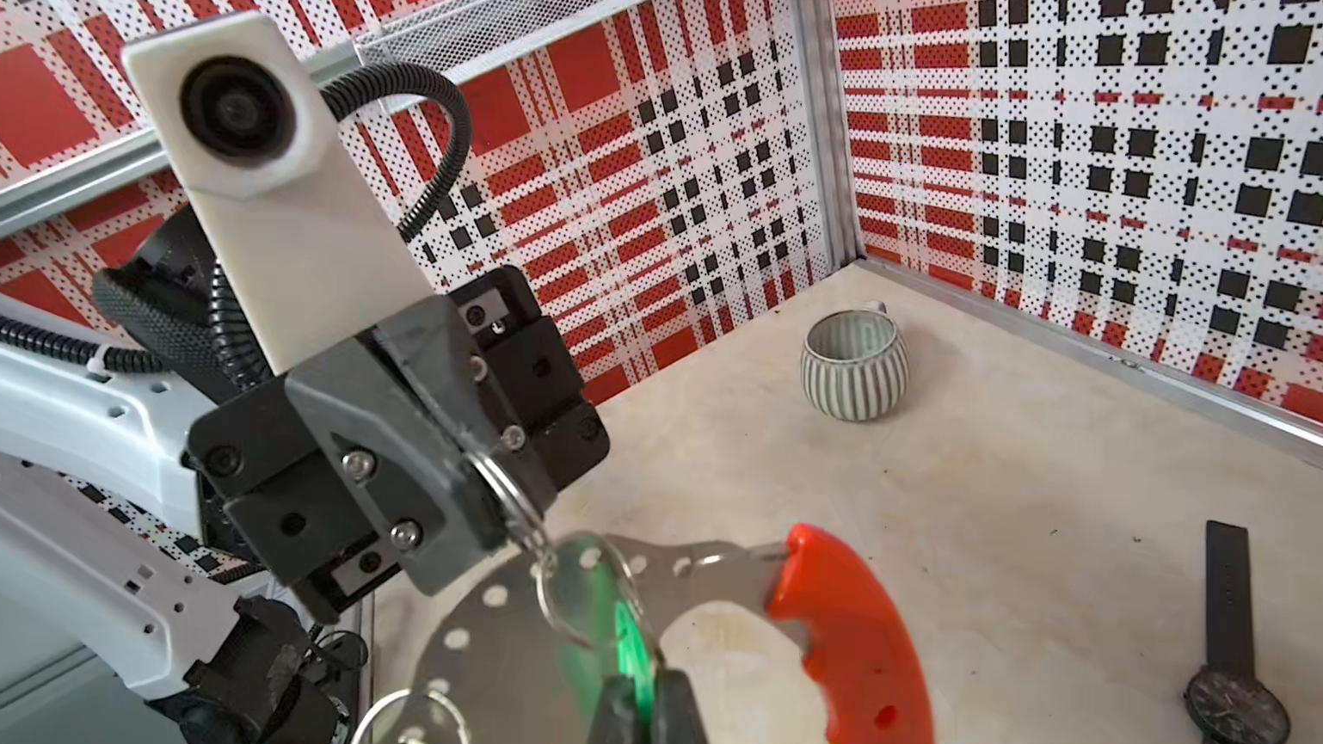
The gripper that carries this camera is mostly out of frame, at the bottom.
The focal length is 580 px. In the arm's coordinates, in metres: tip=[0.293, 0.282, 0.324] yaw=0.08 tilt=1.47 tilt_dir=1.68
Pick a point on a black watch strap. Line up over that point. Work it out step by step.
Black watch strap: pixel (1228, 622)
Where the gripper would land: (643, 726)
Error right in the picture ~ 0.288 m
Error up in the picture ~ 0.179 m
Picture right, in the arm's axes = (cos(yaw), sin(yaw)) = (cos(0.08), sin(0.08)) = (0.997, 0.080)
Picture up, in the arm's axes = (-sin(yaw), cos(yaw)) = (-0.080, 0.997)
Move = error right * picture right + error up * picture up = 0.288 * (0.997, 0.080) + 0.179 * (-0.080, 0.997) = (0.273, 0.202) m
Target = tip + move = (0.293, 0.282) + (0.273, 0.202) = (0.566, 0.484) m
Distance to move = sqrt(0.273**2 + 0.202**2) = 0.340 m
Lined up to begin with (within 0.02 m)? 0.340 >= 0.02, so no
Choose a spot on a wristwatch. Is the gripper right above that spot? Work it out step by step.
Wristwatch: pixel (1233, 708)
Where the gripper would land: (643, 726)
Error right in the picture ~ 0.253 m
Error up in the picture ~ 0.130 m
Picture right, in the arm's axes = (cos(yaw), sin(yaw)) = (cos(0.08), sin(0.08)) = (0.997, 0.080)
Picture up, in the arm's axes = (-sin(yaw), cos(yaw)) = (-0.080, 0.997)
Move = error right * picture right + error up * picture up = 0.253 * (0.997, 0.080) + 0.130 * (-0.080, 0.997) = (0.242, 0.150) m
Target = tip + move = (0.293, 0.282) + (0.242, 0.150) = (0.535, 0.432) m
Distance to move = sqrt(0.242**2 + 0.150**2) = 0.285 m
Lined up (within 0.02 m)? 0.285 >= 0.02, so no
